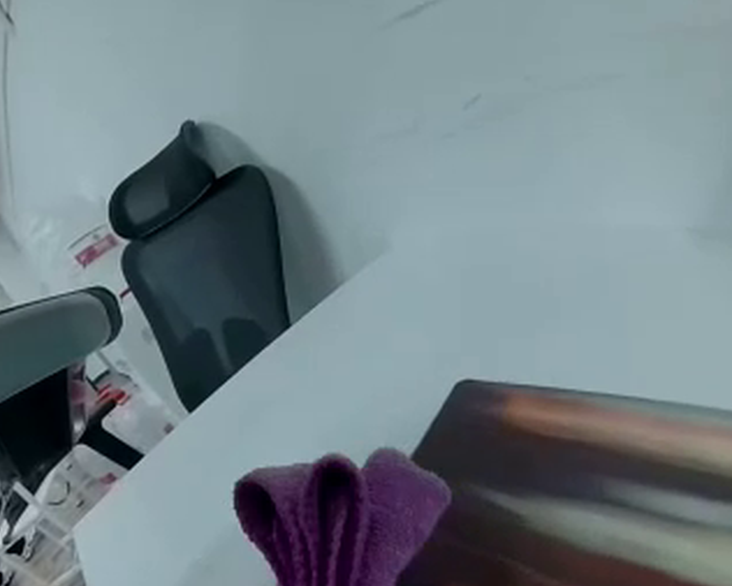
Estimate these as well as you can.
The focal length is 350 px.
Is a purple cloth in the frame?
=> yes
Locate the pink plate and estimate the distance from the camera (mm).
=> This photo doesn't show any pink plate.
